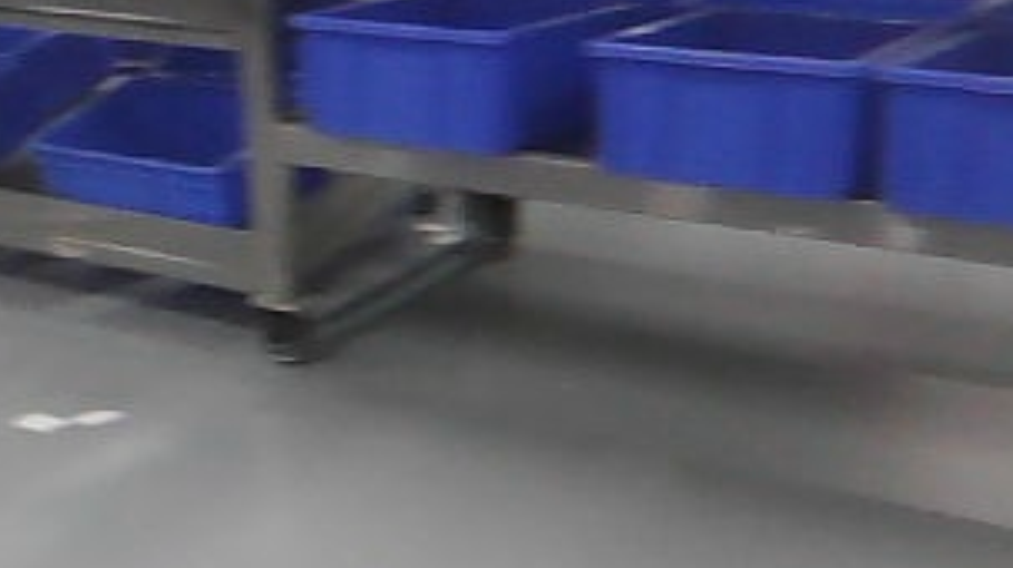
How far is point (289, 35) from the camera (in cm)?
244.4
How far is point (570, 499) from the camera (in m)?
2.121
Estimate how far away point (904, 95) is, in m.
1.929
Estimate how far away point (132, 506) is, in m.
2.212
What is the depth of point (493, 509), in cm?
219.2
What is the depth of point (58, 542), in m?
2.102
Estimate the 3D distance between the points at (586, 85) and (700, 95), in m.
0.163
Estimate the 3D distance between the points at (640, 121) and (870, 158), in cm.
29.8
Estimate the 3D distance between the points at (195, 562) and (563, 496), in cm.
48.0
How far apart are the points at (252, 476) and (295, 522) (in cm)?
16.8
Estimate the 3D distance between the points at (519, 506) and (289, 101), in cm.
76.2
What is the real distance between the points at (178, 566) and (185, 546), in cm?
4.7
